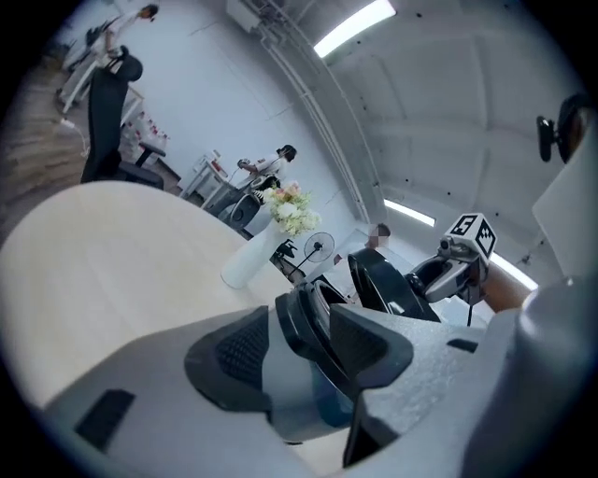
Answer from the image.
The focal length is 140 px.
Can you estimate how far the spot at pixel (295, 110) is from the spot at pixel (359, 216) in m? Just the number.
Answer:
3.73
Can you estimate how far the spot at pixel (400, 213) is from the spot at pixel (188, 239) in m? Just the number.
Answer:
5.03
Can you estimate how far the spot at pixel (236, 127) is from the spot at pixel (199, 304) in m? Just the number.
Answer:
3.15
